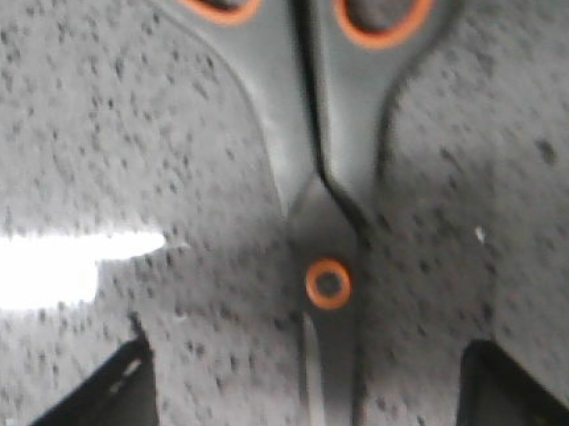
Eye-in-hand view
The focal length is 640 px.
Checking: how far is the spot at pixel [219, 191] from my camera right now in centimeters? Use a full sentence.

The distance from the camera to the spot at pixel [219, 191] is 16.5 cm.

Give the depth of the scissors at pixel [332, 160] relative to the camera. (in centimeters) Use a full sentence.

The range from the camera to the scissors at pixel [332, 160] is 15.6 cm.

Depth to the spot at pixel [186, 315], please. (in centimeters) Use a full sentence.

The distance from the camera to the spot at pixel [186, 315] is 16.8 cm.

